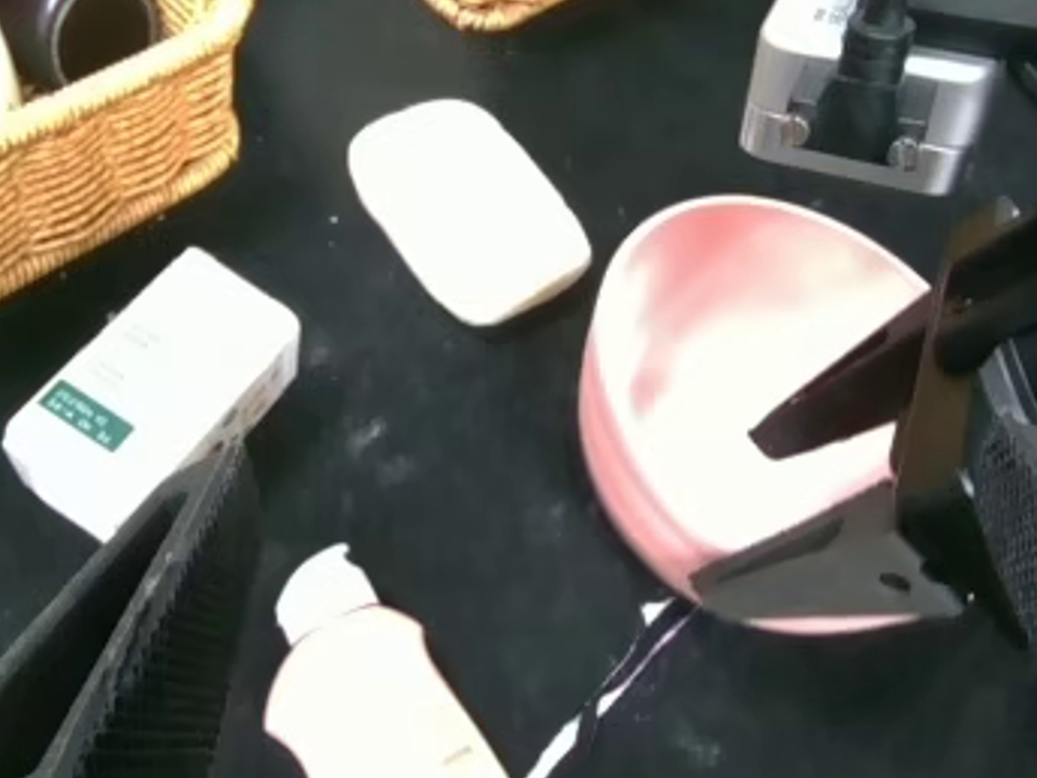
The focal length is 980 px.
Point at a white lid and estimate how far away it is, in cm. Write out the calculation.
Position in the image: (327, 592)
Opposite edges: (277, 613), (361, 571)
Apparent size = √((361 − 277)² + (613 − 571)²) = 94 px
Actual size ≈ 2.7 cm
Distance = focal length × actual size ÷ apparent size = 980 × 2.7 ÷ 94 = 28.1 cm
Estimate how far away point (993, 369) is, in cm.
20.0
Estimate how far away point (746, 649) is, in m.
0.332
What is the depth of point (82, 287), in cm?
31.6
